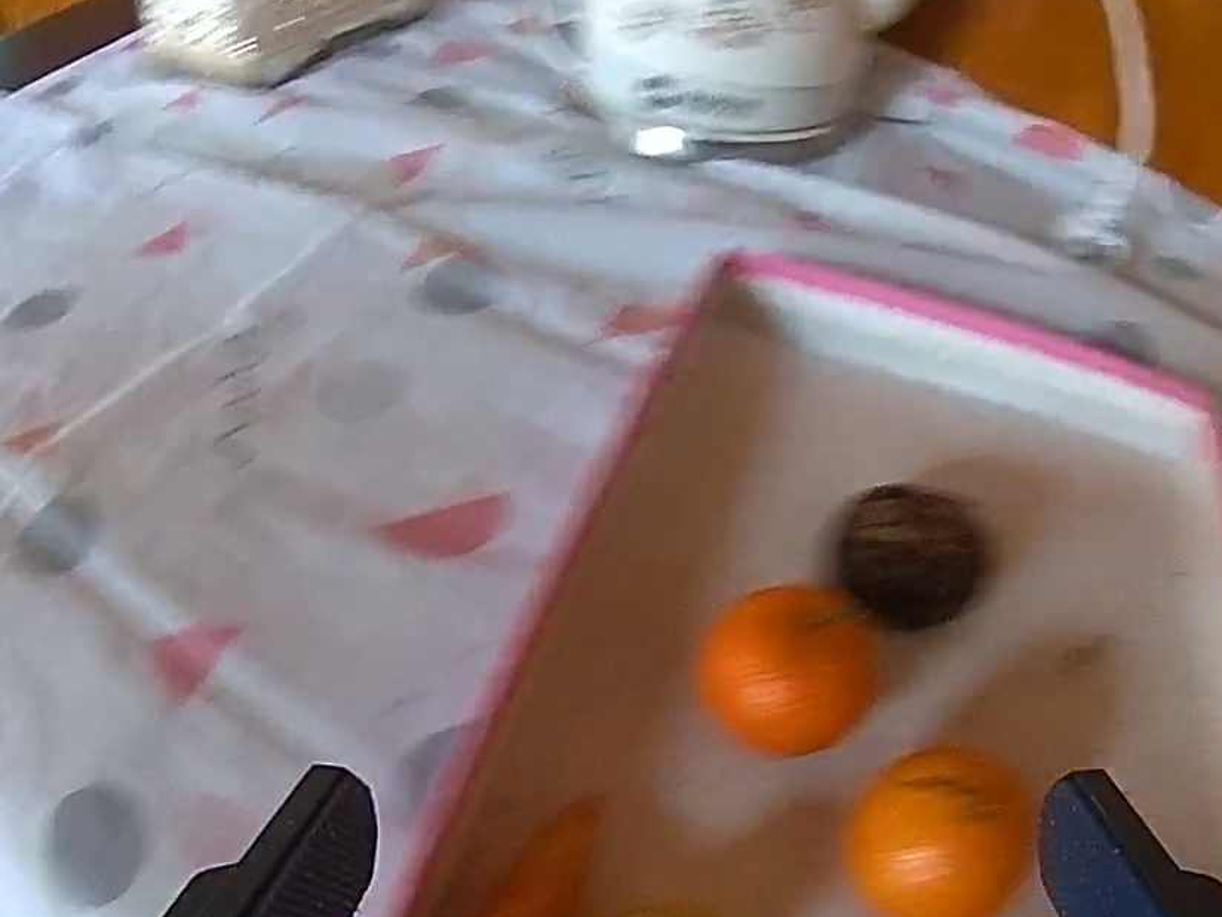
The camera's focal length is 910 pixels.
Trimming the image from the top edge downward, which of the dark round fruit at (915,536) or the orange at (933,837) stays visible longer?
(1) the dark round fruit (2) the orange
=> 2
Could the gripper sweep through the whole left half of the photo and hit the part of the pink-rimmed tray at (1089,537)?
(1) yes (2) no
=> 2
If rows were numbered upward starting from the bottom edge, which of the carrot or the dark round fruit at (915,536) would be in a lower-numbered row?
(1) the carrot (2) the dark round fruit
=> 1
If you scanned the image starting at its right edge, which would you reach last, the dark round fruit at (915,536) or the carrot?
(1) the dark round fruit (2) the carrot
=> 2
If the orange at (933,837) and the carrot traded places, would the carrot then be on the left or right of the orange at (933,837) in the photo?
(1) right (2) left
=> 1
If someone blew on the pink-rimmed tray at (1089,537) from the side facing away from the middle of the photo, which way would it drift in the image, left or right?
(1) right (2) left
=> 2
